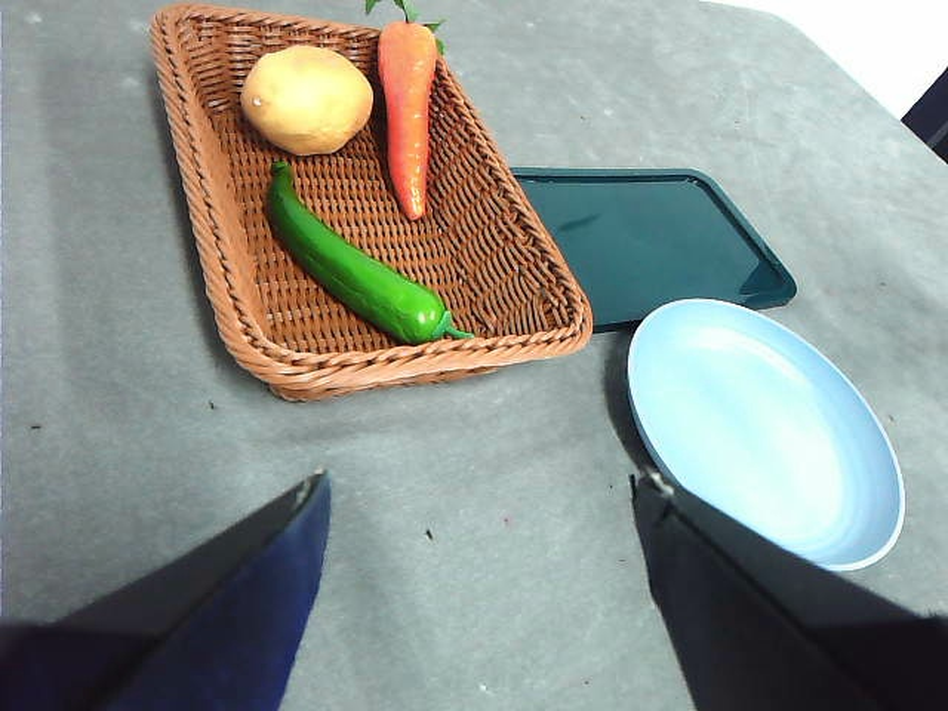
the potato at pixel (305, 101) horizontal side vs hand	left
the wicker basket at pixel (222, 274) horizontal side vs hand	left
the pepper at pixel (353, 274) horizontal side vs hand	left
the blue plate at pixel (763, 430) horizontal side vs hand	right
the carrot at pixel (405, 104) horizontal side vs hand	left
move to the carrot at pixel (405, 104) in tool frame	left: 5.3 centimetres / up: 7.2 centimetres / forward: 36.2 centimetres
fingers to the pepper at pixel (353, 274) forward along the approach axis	23.9 centimetres
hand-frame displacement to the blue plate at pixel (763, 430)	right: 18.7 centimetres / down: 13.3 centimetres / forward: 29.2 centimetres
